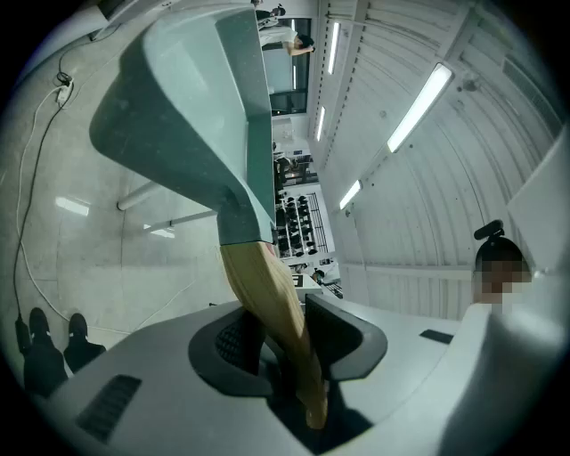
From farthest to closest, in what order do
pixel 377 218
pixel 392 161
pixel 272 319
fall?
pixel 377 218
pixel 392 161
pixel 272 319

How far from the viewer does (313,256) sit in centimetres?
448.2

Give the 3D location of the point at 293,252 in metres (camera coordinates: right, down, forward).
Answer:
(0.275, 0.830, 4.452)

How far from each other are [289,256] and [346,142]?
13.051ft

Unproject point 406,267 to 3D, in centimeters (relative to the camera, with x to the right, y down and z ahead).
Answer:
(209.7, 68.9, 179.9)

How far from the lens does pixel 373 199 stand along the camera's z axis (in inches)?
106.34

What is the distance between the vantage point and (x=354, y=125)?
2.60m

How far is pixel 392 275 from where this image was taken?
7.299ft

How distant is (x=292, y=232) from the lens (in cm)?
445.5

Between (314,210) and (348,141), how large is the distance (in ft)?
8.01

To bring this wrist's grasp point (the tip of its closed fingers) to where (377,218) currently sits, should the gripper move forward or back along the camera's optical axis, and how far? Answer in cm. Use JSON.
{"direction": "forward", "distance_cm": 259.9}

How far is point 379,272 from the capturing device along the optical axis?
8.784 feet

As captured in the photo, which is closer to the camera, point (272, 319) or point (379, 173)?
point (272, 319)

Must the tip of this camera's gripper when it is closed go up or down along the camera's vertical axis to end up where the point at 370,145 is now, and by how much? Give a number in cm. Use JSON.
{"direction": "up", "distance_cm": 180.6}

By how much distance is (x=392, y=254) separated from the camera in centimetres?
230.1

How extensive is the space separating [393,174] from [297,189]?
3167 mm

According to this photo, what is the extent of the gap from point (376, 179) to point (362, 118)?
1.44 m

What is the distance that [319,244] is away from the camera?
4.52 meters

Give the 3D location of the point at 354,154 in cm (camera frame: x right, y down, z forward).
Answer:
(182.9, -193.4, 303.3)

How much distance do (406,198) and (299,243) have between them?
10.738 feet

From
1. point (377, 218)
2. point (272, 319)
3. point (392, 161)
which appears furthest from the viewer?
point (377, 218)

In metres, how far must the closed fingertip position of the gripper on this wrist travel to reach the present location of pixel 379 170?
3.13

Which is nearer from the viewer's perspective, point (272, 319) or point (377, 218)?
point (272, 319)

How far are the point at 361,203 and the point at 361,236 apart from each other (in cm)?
96.3

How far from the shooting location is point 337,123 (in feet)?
10.72

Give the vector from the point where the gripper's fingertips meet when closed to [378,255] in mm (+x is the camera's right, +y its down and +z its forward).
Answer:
(2233, 601, 2686)
